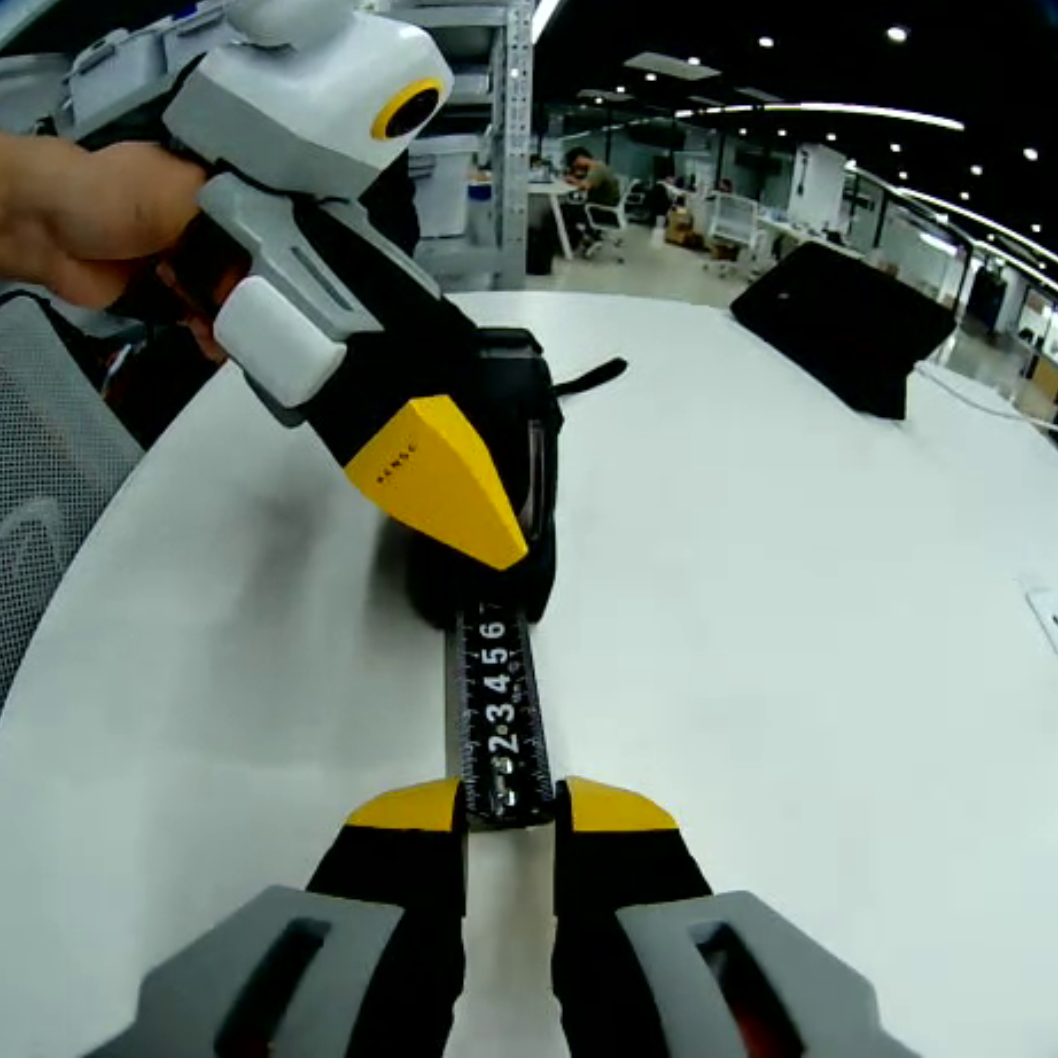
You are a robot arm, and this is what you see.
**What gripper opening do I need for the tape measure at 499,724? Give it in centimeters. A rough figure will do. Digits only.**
2

